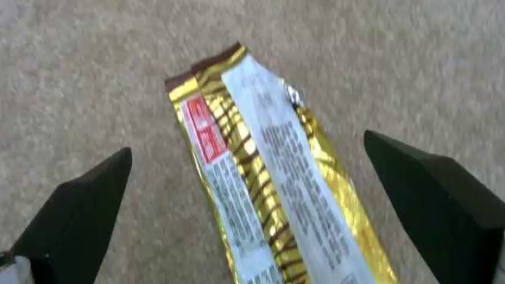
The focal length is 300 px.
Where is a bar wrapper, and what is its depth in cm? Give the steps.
Position in the image: (273, 189)
Opposite edges: (220, 232), (345, 171)
Span in the image = sqrt((345 - 220)**2 + (232 - 171)**2) = 139 px
Real span ~ 7.0 cm
Depth = focal length * real span / span in the image = 300 * 7.0 / 139 = 15.1 cm
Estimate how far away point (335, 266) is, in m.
0.14
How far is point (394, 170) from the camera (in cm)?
10.6
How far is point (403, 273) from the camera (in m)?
0.14
